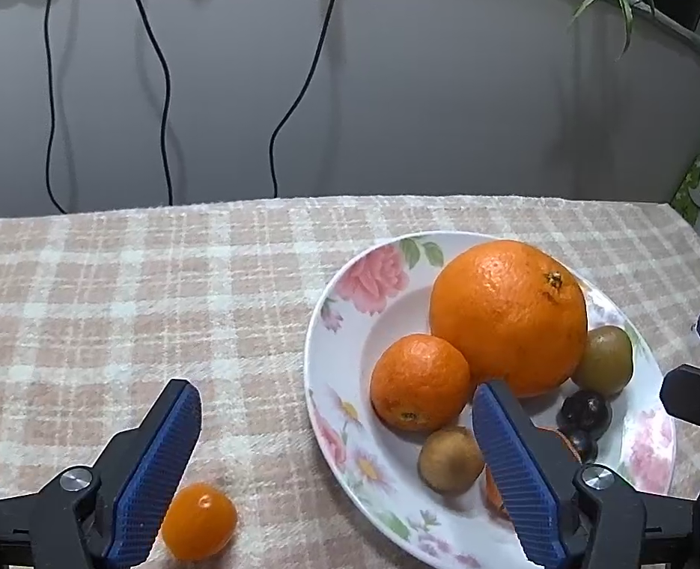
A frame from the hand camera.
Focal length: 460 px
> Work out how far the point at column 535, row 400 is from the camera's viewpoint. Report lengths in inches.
Approximately 8.1 inches.
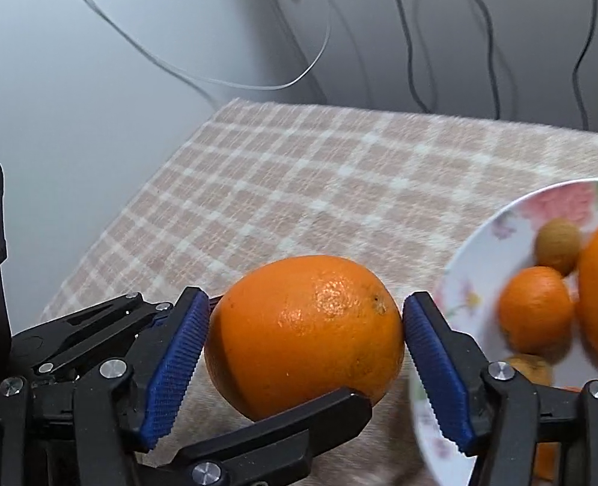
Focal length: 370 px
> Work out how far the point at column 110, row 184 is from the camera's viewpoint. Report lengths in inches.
Approximately 16.0 inches.
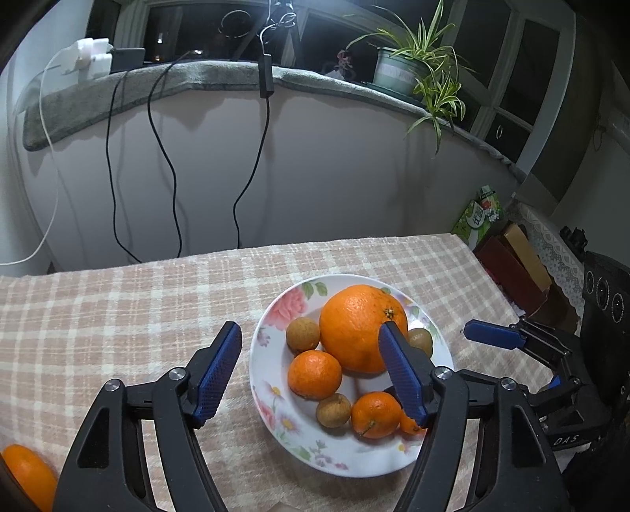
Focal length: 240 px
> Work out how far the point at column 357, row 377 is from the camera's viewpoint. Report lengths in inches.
Approximately 7.4 inches.
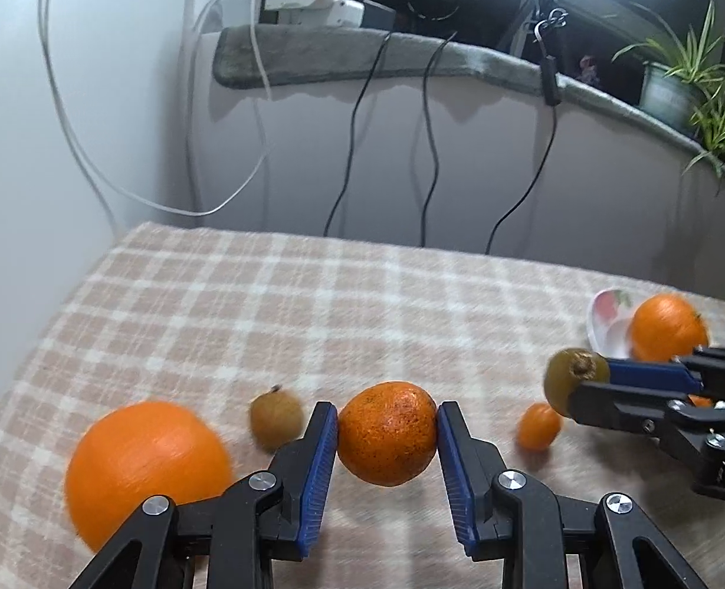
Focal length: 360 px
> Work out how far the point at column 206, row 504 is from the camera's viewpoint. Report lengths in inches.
Approximately 2.8 inches.
